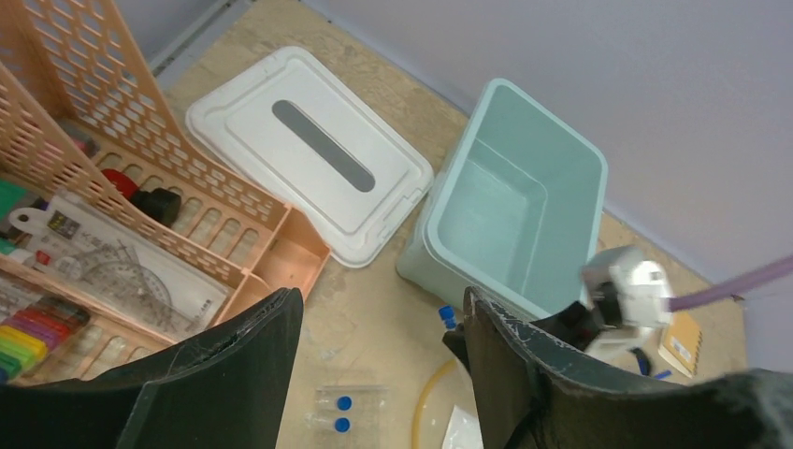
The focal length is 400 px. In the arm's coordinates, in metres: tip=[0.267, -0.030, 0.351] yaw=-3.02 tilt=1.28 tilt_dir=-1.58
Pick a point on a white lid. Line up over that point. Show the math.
White lid: at (281, 122)
Spot straight below the gripper: (260, 368)
Error right in the image ≈ -0.020 m, ignoring height (the point only appears right of the landing spot because of the viewpoint)
Error up in the image ≈ 0.303 m
Image right, in the arm's axes = (cos(yaw), sin(yaw)) = (cos(-3.02), sin(-3.02)) = (-0.993, -0.121)
Image up, in the arm's axes = (-sin(yaw), cos(yaw)) = (0.121, -0.993)
Move = error right × image right + error up × image up = -0.020 × (-0.993, -0.121) + 0.303 × (0.121, -0.993) = (0.057, -0.298) m
Goal = tip + move = (0.267, -0.030) + (0.057, -0.298) = (0.324, -0.328) m
Length of the move = √(0.057² + (-0.298)²) = 0.303 m
Already lined up (within 0.02 m)? 0.303 ≥ 0.02, so no
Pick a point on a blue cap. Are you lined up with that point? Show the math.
Blue cap: at (342, 423)
Spot straight below the gripper: (260, 368)
Error right in the image ≈ 0.069 m
Error up in the image ≈ -0.051 m
Image right, in the arm's axes = (cos(yaw), sin(yaw)) = (cos(-3.02), sin(-3.02)) = (-0.993, -0.121)
Image up, in the arm's axes = (-sin(yaw), cos(yaw)) = (0.121, -0.993)
Move = error right × image right + error up × image up = 0.069 × (-0.993, -0.121) + (-0.051) × (0.121, -0.993) = (-0.075, 0.042) m
Goal = tip + move = (0.267, -0.030) + (-0.075, 0.042) = (0.192, 0.012) m
Length of the move = √((-0.075)² + 0.042²) = 0.086 m
Lined up (within 0.02 m)? 0.086 ≥ 0.02, so no
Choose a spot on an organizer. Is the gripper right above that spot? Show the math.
Organizer: at (75, 75)
Spot straight below the gripper: (260, 368)
Error right in the image ≈ -0.206 m
Error up in the image ≈ 0.228 m
Image right, in the arm's axes = (cos(yaw), sin(yaw)) = (cos(-3.02), sin(-3.02)) = (-0.993, -0.121)
Image up, in the arm's axes = (-sin(yaw), cos(yaw)) = (0.121, -0.993)
Move = error right × image right + error up × image up = -0.206 × (-0.993, -0.121) + 0.228 × (0.121, -0.993) = (0.232, -0.201) m
Goal = tip + move = (0.267, -0.030) + (0.232, -0.201) = (0.499, -0.231) m
Length of the move = √(0.232² + (-0.201)²) = 0.307 m
Lined up (within 0.02 m)? 0.307 ≥ 0.02, so no
